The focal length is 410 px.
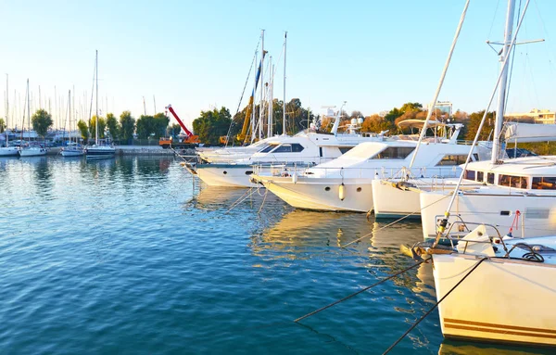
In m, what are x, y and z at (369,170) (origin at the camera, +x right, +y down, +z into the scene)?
(4.23, -0.34, 18.89)

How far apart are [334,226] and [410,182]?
3417mm

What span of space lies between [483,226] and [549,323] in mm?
1949

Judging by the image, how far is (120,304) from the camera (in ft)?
28.3

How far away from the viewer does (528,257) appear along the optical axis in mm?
6895

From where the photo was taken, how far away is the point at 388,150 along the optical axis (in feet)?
64.0

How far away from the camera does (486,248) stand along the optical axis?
7.07m

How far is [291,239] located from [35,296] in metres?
7.83

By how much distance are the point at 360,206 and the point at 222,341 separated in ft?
40.9

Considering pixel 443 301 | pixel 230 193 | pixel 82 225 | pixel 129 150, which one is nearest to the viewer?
pixel 443 301

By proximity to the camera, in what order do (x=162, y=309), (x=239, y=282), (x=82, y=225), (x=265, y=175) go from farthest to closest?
1. (x=265, y=175)
2. (x=82, y=225)
3. (x=239, y=282)
4. (x=162, y=309)

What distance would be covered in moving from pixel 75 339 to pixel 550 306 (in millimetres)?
7866

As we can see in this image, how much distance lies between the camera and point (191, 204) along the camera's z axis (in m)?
21.8

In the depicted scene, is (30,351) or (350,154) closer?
(30,351)

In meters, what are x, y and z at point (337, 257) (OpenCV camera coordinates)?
(1.78, 2.38, 12.16)

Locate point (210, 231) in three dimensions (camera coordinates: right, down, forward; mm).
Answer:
(-2560, 2048, 15547)

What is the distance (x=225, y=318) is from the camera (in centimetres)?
803

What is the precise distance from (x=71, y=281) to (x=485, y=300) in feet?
29.9

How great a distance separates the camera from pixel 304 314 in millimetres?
8234

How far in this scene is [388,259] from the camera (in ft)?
39.4

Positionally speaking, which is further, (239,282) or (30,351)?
(239,282)

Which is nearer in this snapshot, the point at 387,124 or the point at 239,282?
the point at 239,282

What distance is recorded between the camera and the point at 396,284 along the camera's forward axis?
32.5ft
